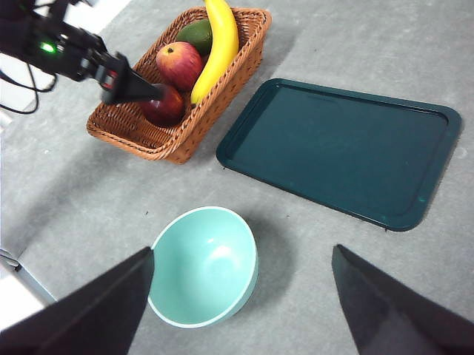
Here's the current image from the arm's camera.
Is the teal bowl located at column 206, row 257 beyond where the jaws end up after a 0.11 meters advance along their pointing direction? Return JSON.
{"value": true}
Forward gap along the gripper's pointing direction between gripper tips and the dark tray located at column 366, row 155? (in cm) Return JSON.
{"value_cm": 26}
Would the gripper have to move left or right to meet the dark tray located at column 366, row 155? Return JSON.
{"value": "right"}
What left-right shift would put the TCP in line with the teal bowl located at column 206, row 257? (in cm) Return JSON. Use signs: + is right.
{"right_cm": -4}
